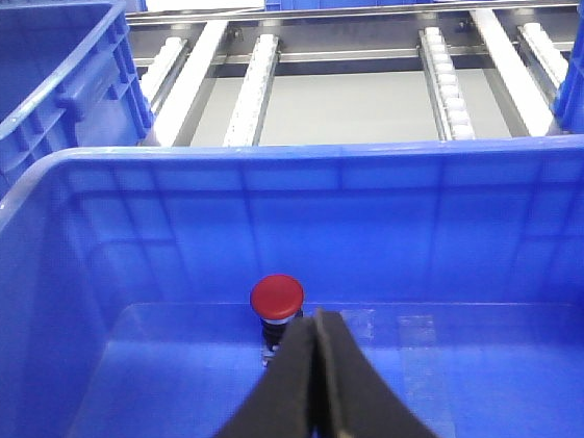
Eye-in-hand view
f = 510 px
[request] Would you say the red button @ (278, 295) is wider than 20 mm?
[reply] Yes
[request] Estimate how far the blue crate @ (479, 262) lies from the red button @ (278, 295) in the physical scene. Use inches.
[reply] Approximately 6.4 in.
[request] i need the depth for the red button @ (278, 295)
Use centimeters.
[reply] Depth: 36.8 cm.
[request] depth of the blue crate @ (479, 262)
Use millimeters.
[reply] About 408 mm from the camera.
